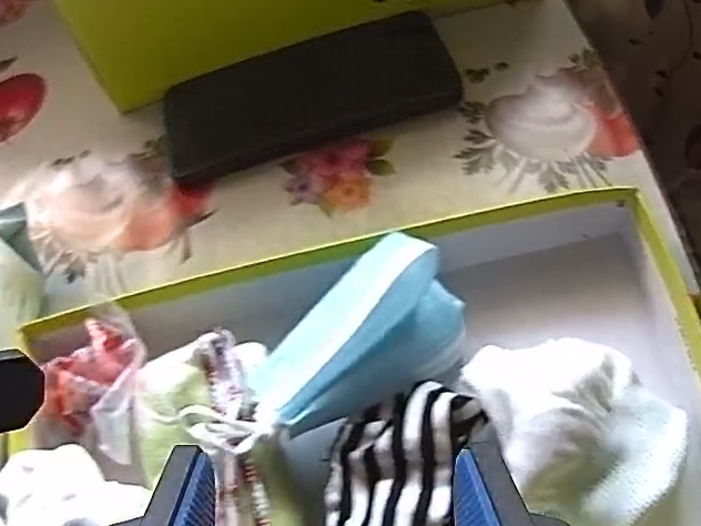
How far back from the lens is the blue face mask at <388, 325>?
24.6 centimeters
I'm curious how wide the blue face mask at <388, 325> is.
4.4 centimeters
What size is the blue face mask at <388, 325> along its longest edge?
8.2 centimeters
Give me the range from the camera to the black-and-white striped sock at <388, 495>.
22.6 centimeters
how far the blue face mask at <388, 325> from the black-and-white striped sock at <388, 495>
6.1 centimeters
